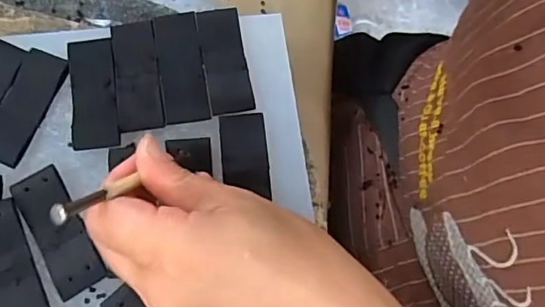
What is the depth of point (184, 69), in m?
0.29
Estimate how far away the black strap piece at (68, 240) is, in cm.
26.2
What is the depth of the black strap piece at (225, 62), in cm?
29.9
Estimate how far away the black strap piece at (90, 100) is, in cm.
29.2
